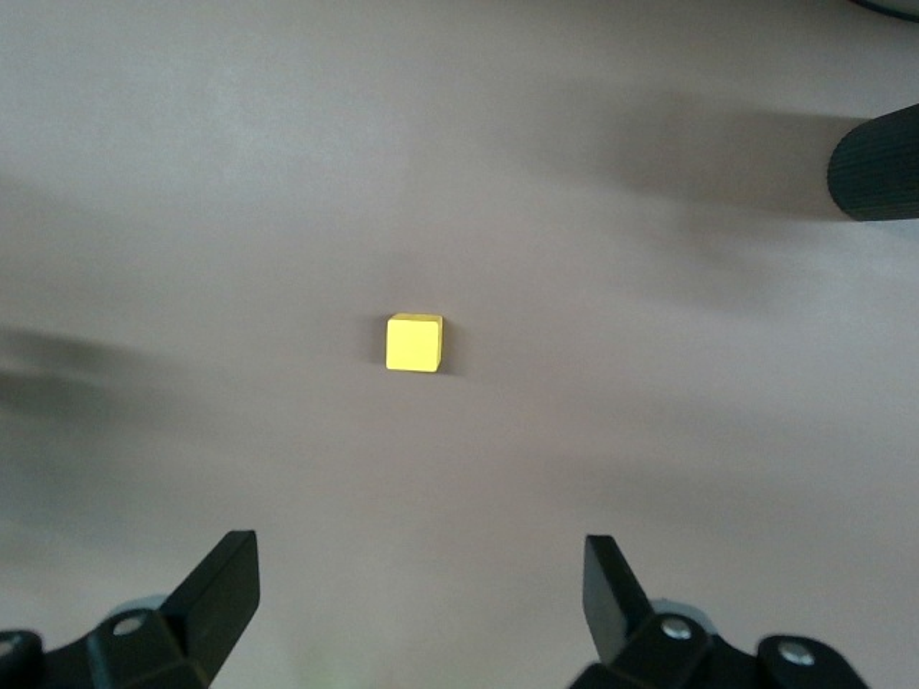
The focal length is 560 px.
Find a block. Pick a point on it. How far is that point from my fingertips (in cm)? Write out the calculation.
Where the fingertips would meet: pixel (426, 548), depth ≈ 16.4 cm
Block: pixel (414, 343), depth ≈ 53.7 cm
Ahead = object depth - fingertip depth = 53.7 - 16.4 = 37.3 cm
Right of the fingertips ≈ -3.6 cm
Down from the fingertips ≈ -6.3 cm
Distance = √(ahead² + right² + down²) = √(37.3² + (-3.6)² + (-6.3)²) = 38.0 cm
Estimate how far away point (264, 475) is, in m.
0.628
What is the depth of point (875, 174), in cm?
45.6
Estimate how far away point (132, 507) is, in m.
0.643
